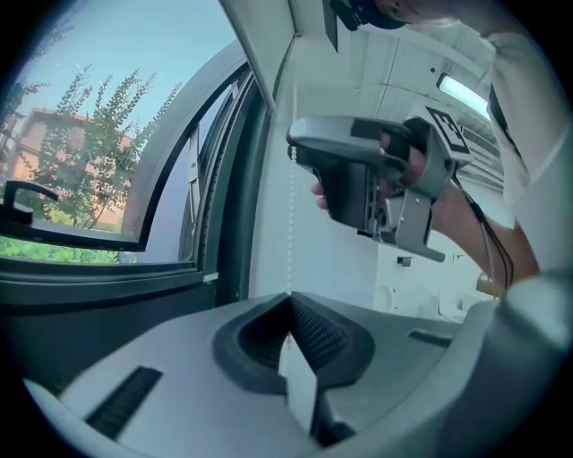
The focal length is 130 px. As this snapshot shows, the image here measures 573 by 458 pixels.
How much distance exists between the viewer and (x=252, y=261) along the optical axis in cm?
24.9

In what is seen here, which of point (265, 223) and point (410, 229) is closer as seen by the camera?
point (410, 229)

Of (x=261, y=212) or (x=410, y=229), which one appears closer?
(x=410, y=229)

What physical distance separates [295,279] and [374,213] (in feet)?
0.55

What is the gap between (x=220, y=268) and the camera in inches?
8.65

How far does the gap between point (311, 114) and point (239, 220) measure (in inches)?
11.95

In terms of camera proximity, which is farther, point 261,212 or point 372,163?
point 261,212

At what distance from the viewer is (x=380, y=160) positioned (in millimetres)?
89

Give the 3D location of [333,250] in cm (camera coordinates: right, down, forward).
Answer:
(8.0, 3.9, 22.5)

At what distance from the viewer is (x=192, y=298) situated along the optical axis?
166 millimetres

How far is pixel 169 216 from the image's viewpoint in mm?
264

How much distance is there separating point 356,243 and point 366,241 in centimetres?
1.8

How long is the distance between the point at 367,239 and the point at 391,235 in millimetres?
125

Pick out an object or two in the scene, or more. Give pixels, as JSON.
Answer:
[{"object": "chain", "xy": [291, 223]}]

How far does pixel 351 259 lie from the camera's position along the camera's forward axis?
0.711 ft

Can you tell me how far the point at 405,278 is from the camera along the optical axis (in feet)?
4.62

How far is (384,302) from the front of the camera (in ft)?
4.02

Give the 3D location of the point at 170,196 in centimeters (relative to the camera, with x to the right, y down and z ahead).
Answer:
(-29.1, -7.9, 27.0)
